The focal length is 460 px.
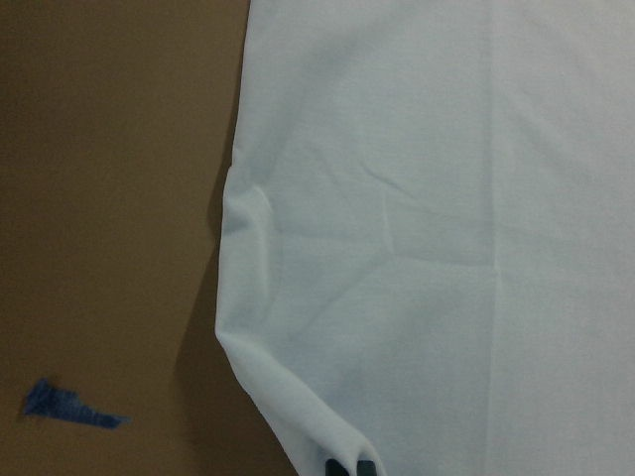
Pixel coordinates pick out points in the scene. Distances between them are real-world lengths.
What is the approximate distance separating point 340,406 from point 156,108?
0.15m

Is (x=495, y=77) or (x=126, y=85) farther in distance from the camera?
(x=495, y=77)

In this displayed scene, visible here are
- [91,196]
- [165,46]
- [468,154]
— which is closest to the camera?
[91,196]

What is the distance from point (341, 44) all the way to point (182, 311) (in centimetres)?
15.2

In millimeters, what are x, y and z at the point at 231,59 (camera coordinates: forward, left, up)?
(215, 40, 84)

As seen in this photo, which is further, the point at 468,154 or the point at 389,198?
the point at 468,154

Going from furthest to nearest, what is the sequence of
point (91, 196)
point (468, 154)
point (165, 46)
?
point (468, 154), point (165, 46), point (91, 196)

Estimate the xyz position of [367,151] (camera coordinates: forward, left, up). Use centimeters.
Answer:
(22.5, -2.4, 4.4)

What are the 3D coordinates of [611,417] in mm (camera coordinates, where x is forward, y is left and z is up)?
(234, -150, -91)

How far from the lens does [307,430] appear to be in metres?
0.16

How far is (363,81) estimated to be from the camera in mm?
233

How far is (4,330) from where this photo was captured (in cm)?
16.7

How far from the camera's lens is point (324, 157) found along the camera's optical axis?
21.7 centimetres

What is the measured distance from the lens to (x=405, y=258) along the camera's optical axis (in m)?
0.22

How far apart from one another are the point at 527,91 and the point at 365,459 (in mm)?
220

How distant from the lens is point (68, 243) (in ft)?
0.59

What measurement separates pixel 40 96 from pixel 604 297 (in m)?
0.29

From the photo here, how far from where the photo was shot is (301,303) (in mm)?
199

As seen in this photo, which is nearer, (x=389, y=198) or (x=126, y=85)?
(x=126, y=85)

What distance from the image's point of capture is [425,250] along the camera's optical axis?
0.22 meters

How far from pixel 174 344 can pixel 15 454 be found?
0.208 ft

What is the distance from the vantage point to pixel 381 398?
0.660 feet

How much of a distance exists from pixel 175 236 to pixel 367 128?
10.6cm
